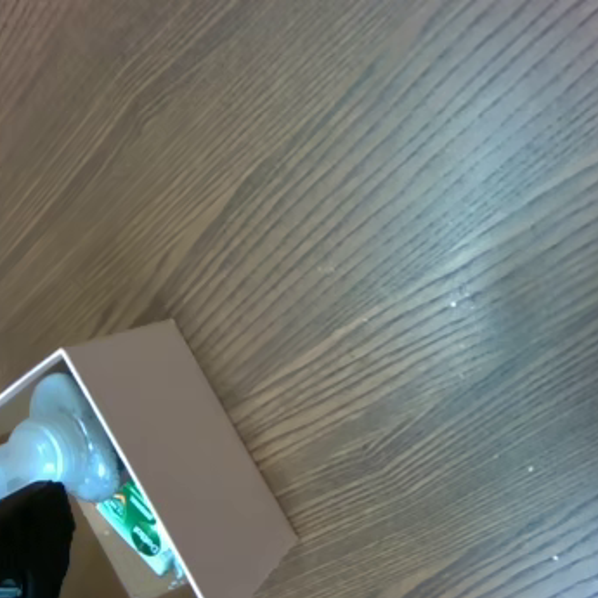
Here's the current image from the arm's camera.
- Relative to the TCP, is the green soap packet at 129,513 off to the right?
- No.
- How much farther forward along the gripper's axis is the green soap packet at 129,513 than the fingertips in centimetres?
- 25.4 cm.
